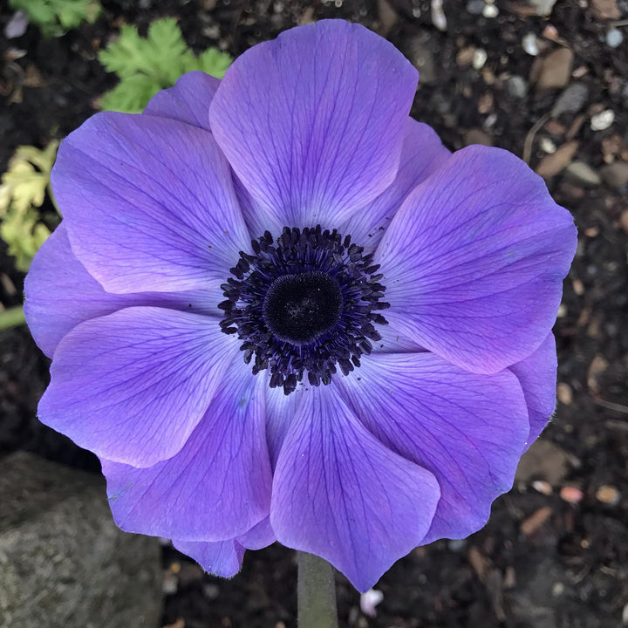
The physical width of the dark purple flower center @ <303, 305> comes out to 2.4 cm.
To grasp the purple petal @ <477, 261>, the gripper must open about 3.0 cm.
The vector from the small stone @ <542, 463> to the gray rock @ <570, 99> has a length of 7.5 cm.
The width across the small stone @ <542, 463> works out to 1.0 cm.
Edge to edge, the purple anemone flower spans 7.8 cm.
